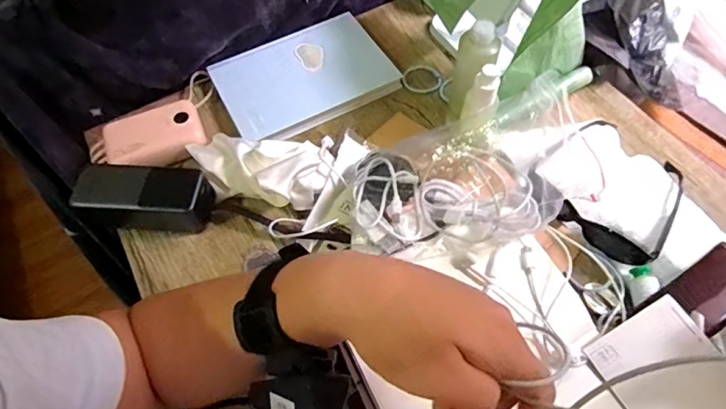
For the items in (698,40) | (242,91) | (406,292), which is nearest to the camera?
(406,292)

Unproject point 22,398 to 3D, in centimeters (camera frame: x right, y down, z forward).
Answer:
(-19.1, 10.8, 26.2)

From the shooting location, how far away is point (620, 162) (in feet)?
1.68

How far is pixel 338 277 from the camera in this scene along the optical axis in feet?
0.91

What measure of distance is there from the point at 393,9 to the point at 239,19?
22.7 centimetres

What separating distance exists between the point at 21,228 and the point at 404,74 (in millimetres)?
1274

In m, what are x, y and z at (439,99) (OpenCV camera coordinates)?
(0.096, -0.132, 0.591)

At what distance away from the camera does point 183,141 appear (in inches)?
21.37

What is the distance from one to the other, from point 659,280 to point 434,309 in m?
0.31

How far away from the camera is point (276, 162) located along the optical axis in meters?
0.49

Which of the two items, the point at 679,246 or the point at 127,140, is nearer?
the point at 679,246

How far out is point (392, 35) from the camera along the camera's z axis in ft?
2.14

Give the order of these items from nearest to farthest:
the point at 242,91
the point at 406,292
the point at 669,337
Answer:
the point at 406,292, the point at 669,337, the point at 242,91

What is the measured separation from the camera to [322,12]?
0.64 meters

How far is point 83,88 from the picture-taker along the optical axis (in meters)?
0.54

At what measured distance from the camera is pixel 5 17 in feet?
1.50

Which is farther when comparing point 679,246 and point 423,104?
point 423,104

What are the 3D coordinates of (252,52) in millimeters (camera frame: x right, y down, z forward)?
(-147, -202, 623)

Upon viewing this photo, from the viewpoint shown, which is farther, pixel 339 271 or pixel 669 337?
pixel 669 337

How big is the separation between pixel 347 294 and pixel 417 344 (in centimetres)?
5.3

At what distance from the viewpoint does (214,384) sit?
0.34 m

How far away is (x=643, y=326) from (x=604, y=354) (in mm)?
44

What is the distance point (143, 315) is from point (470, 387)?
0.826ft
